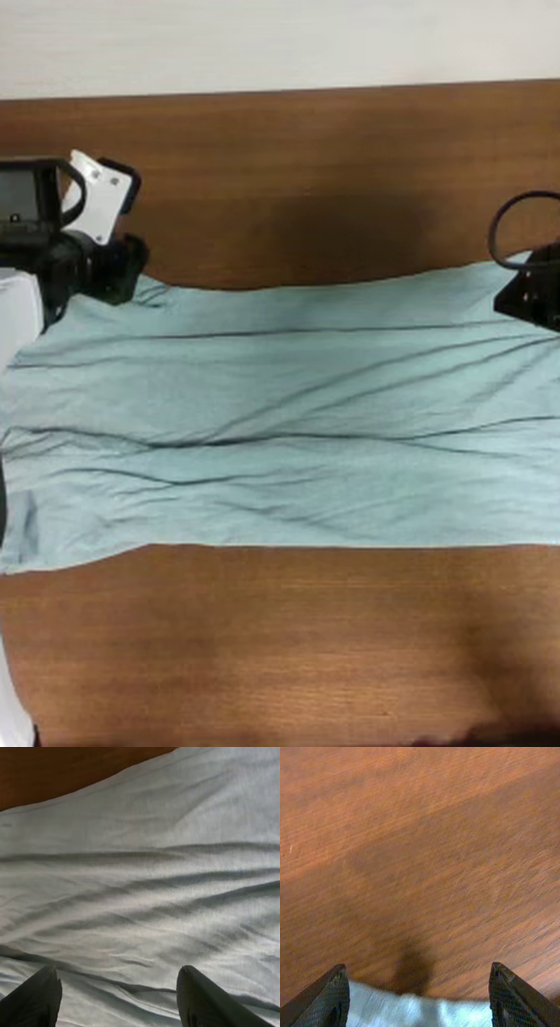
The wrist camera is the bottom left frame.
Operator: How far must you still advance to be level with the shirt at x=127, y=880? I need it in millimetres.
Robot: approximately 129 millimetres
